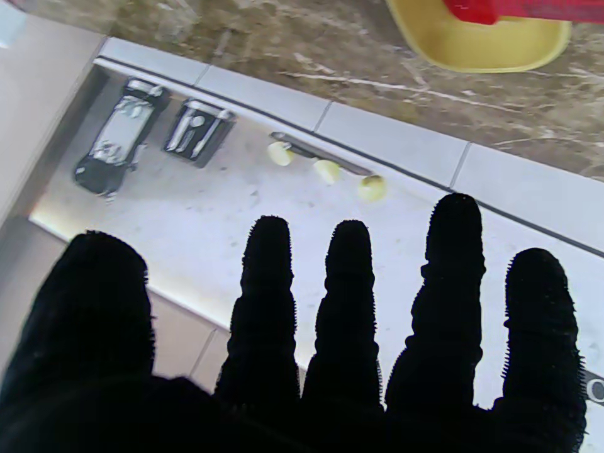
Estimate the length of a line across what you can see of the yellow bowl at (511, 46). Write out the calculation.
True span: about 9.4 cm
Opposite edges: (399, 27), (559, 54)
Apparent span = sqrt((559 - 399)^2 + (54 - 27)^2) = 162 px
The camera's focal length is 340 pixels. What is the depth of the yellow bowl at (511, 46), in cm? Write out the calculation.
Distance = focal length * true span / apparent span = 340 * 9.4 / 162 = 19.7 cm
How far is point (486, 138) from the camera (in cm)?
39.5
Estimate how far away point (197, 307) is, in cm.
54.0
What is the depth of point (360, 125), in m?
0.565
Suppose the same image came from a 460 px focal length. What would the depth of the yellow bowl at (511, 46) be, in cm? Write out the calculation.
Distance = focal length * true span / apparent span = 460 * 9.4 / 162 = 26.7 cm
